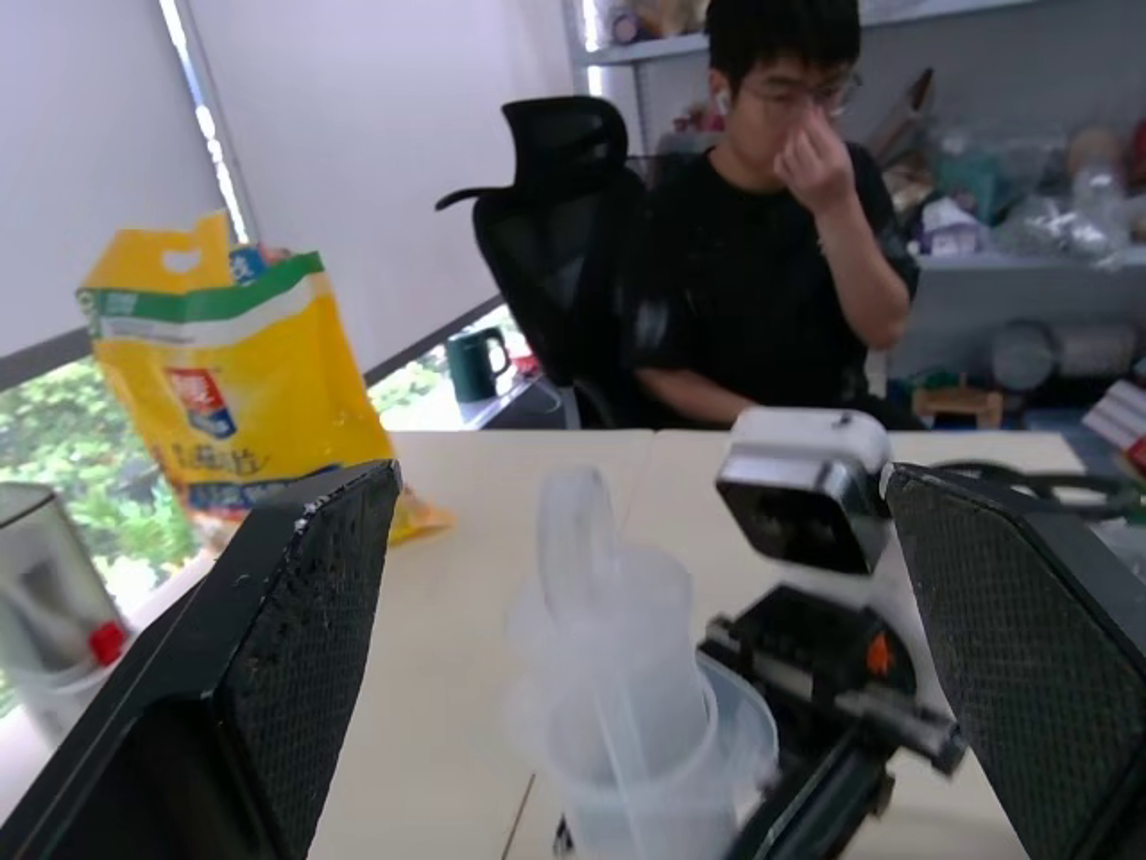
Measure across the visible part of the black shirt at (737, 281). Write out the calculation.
Physical span: about 31.1 cm
Opposite edges: (634, 251), (840, 311)
Span in the image = sqrt((840 - 634)^2 + (311 - 251)^2) = 215 px
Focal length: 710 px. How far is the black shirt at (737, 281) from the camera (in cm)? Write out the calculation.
Distance from the camera = focal length * physical span / span in the image = 710 * 31.1 / 215 = 102.7 cm
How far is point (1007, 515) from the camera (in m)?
0.075
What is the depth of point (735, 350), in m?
1.042
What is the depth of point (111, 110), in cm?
82.8
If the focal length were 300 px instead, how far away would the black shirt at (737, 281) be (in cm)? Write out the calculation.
Distance from the camera = focal length * physical span / span in the image = 300 * 31.1 / 215 = 43.4 cm
